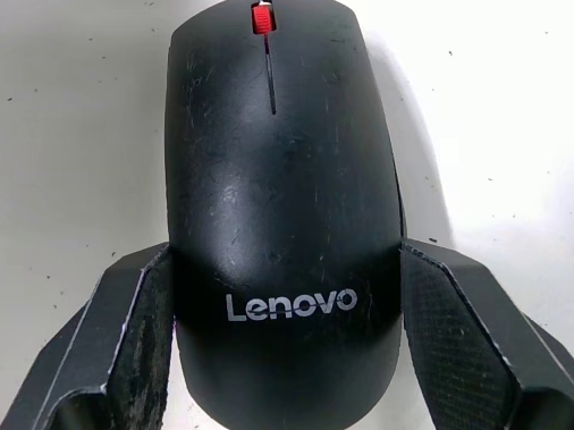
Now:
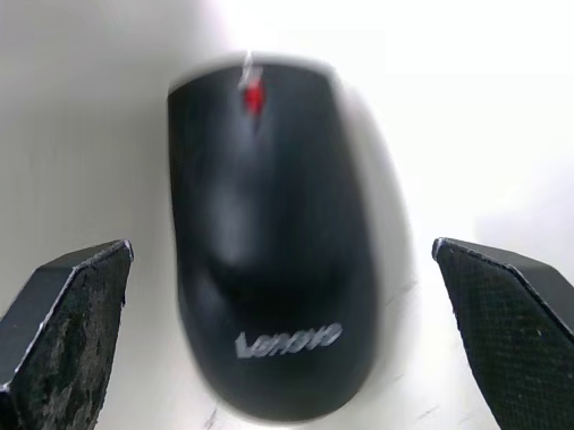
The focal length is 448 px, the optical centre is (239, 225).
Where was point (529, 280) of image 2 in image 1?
on the gripper
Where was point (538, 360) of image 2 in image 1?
on the gripper
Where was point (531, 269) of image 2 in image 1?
on the gripper
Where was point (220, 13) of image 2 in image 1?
out of view
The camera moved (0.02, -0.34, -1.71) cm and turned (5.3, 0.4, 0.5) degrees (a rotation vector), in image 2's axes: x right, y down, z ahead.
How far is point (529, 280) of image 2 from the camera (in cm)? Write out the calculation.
In image 1: it moves with the camera, so can't triangulate
Estimated depth: about 7.0 cm
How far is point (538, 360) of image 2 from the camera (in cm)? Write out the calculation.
In image 1: it moves with the camera, so can't triangulate
Estimated depth: about 6.7 cm
